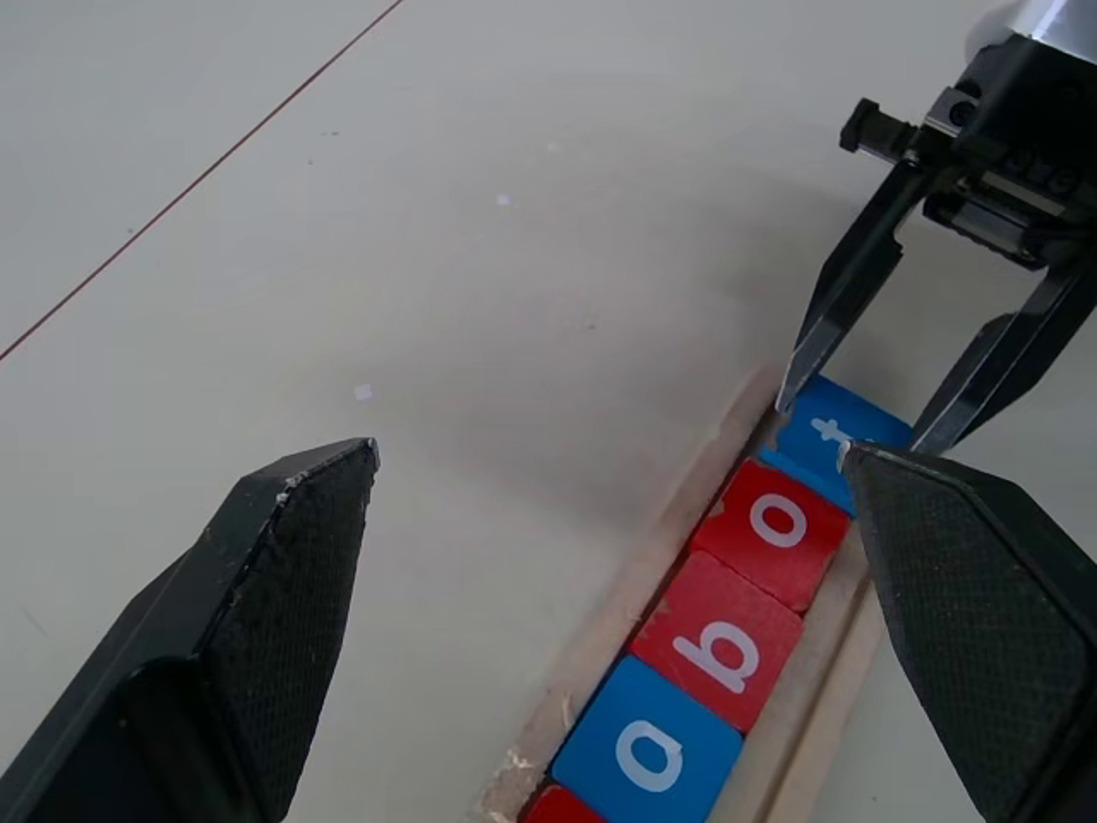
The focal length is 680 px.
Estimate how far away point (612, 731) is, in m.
0.14
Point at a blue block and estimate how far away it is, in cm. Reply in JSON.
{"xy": [832, 415], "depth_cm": 18.7}
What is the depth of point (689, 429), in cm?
19.3
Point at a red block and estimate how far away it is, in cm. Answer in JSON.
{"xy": [717, 635], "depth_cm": 15.6}
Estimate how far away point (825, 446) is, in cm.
18.2
